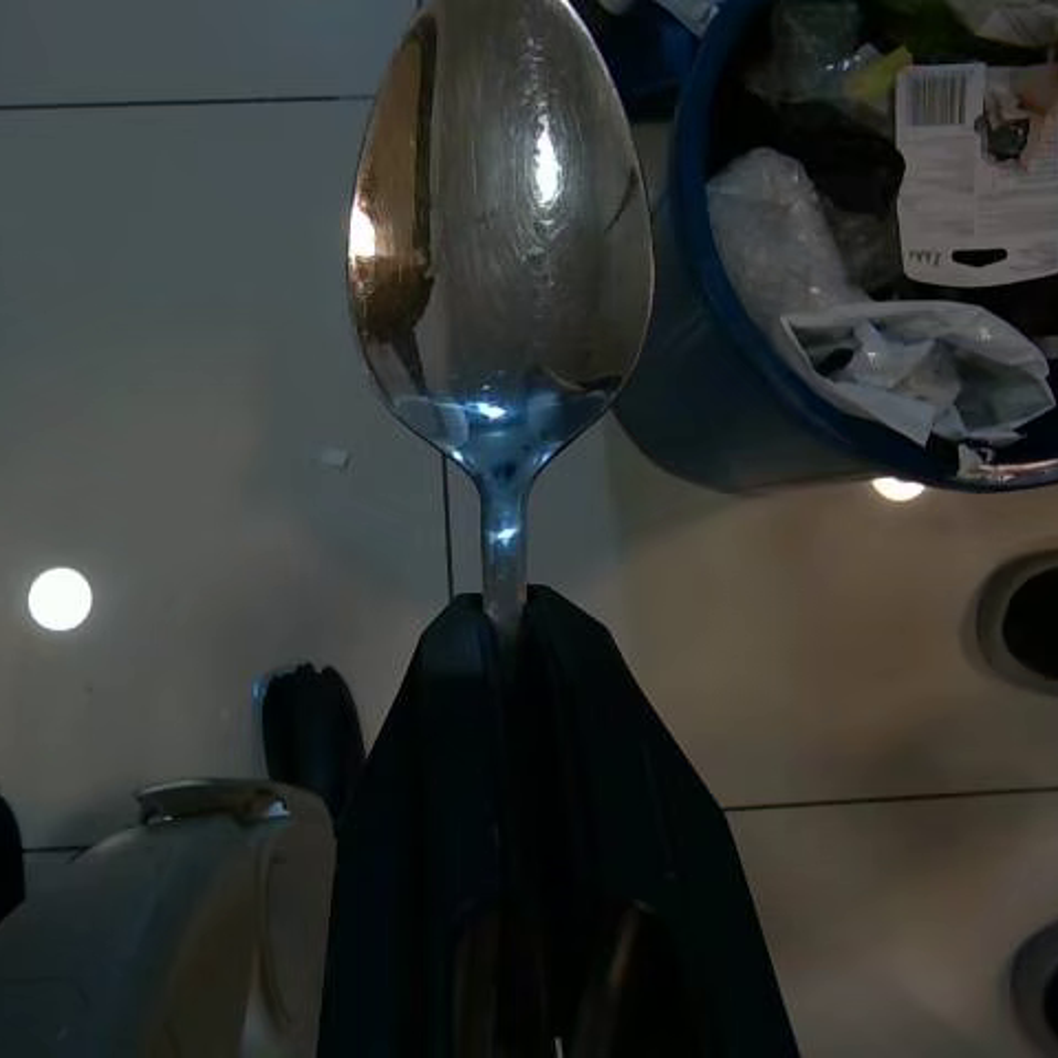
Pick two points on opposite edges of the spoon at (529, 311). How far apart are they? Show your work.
Physical span ≈ 4.1 cm
Endpoints: (351, 311), (649, 311)
Apparent span = 649 − 351 = 298 px
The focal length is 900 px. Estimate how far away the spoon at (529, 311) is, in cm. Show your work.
Distance from the camera = focal length × physical span ÷ apparent span = 900 × 4.1 ÷ 298 = 12.4 cm
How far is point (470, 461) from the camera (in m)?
0.121
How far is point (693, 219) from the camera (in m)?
0.379
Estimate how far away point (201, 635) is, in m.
0.630
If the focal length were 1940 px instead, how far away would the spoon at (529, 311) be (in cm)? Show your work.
Distance from the camera = focal length × physical span ÷ apparent span = 1940 × 4.1 ÷ 298 = 26.7 cm
